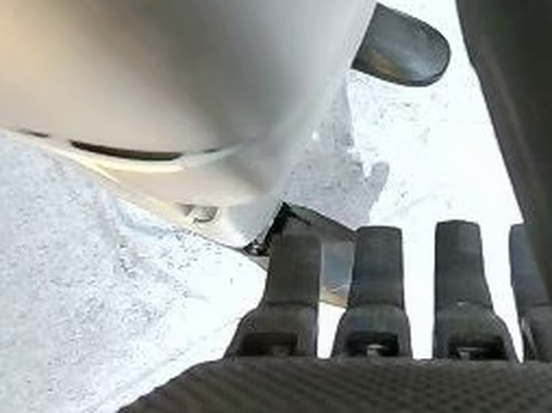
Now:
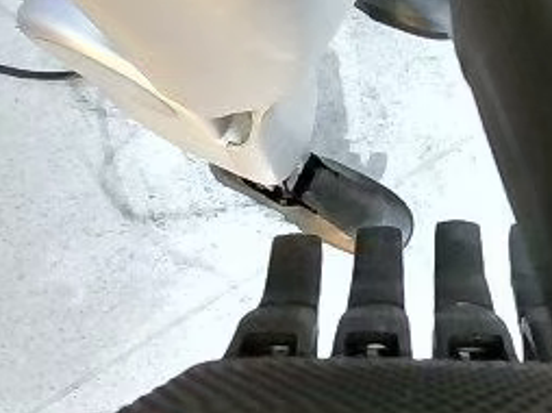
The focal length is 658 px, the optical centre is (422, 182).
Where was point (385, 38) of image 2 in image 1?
[361, 85]
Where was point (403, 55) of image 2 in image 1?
[378, 102]
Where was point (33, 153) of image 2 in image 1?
[5, 202]
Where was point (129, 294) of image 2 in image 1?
[98, 345]
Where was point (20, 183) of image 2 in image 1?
out of view
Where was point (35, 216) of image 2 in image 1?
[6, 266]
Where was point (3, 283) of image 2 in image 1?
out of view
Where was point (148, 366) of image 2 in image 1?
out of view
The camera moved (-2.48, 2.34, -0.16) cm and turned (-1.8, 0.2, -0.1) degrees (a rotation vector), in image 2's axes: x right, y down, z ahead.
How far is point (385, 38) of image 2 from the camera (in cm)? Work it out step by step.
Same point in image 1: (361, 85)
Lens distortion: small
Corrected for the turn = (361, 85) rotated by (1.8, -0.2, 0.1) degrees = (359, 64)
Parallax in x = 359 - 385 = -26 px
Pixels from centre = 359 - 422 = -63 px
Depth = (focal length * move right - pixels from centre * move ahead) / parallax = (658 * (-2.48) - (-63) * (-0.16)) / (-26) = (-1631.84 - 10.08) / (-26) = -1641.92 / (-26) = 63.2 cm
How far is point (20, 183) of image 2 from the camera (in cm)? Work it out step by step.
Same point in image 1: out of view, so can't triangulate
Estimated depth ≈ 55.5 cm
